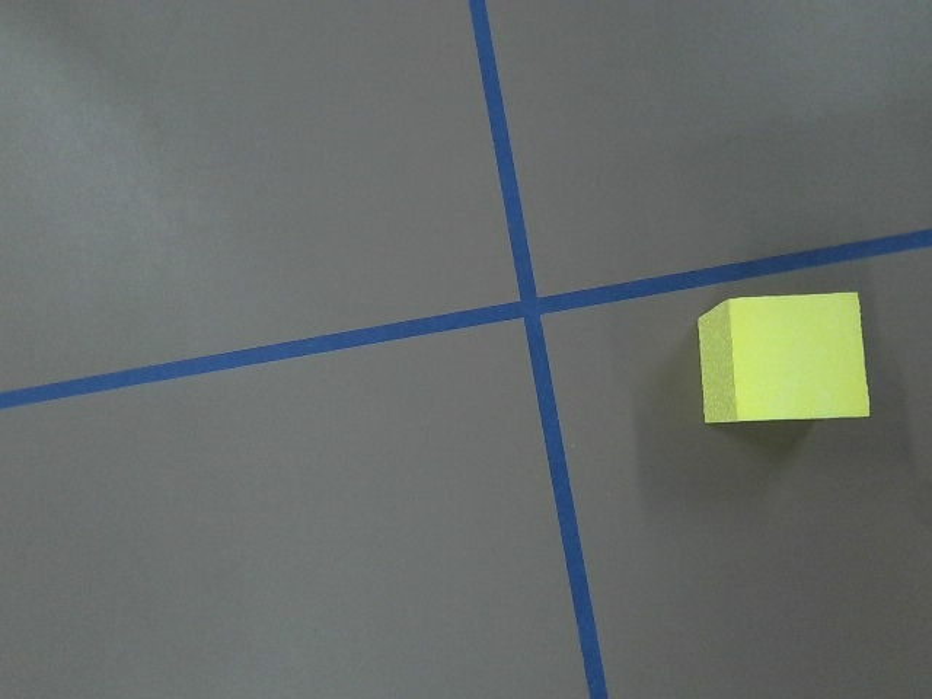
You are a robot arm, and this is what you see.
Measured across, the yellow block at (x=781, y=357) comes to 7.9 centimetres.
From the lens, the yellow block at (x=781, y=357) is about 32.5 centimetres away.
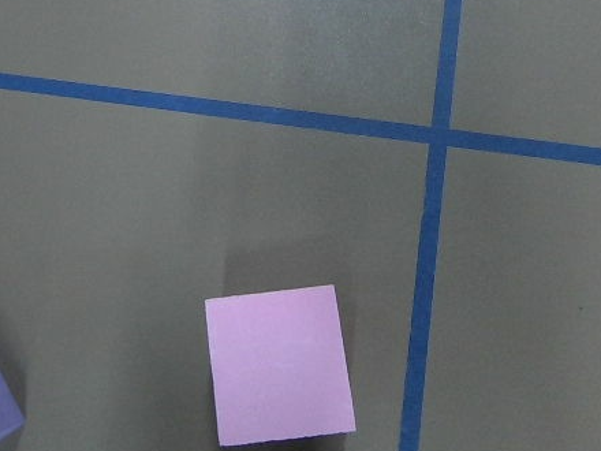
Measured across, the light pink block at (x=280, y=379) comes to 5.8 centimetres.
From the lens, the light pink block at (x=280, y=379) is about 27.0 centimetres away.
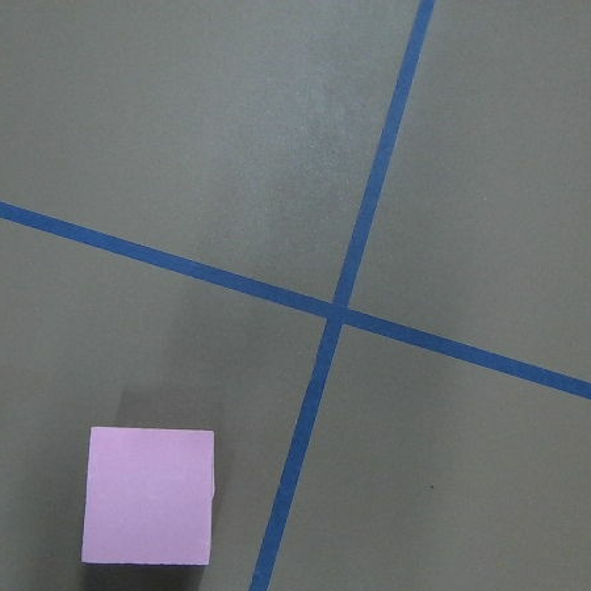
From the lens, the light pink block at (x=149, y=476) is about 29.4 centimetres away.
